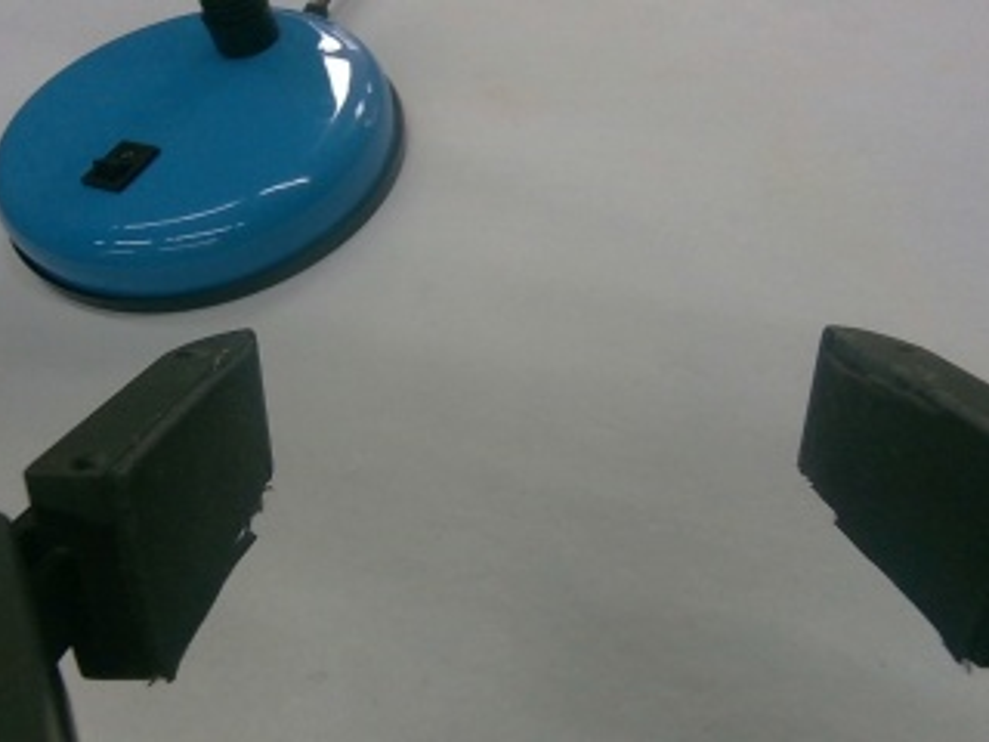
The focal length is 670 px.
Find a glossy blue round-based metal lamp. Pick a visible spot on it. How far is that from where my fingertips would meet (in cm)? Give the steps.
Where the fingertips would meet: pixel (540, 409), depth ≈ 11.2 cm
Glossy blue round-based metal lamp: pixel (199, 162), depth ≈ 21.0 cm
Forward = object depth − fingertip depth = 21.0 − 11.2 = 9.8 cm
Right of the fingertips ≈ -9.9 cm
Down from the fingertips ≈ -7.2 cm
Straight-line distance = √(forward² + right² + down²) = √(9.8² + (-9.9)² + (-7.2)²) = 15.7 cm
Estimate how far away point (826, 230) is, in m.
0.205
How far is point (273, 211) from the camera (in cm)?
20.2
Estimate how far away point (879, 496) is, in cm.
8.3
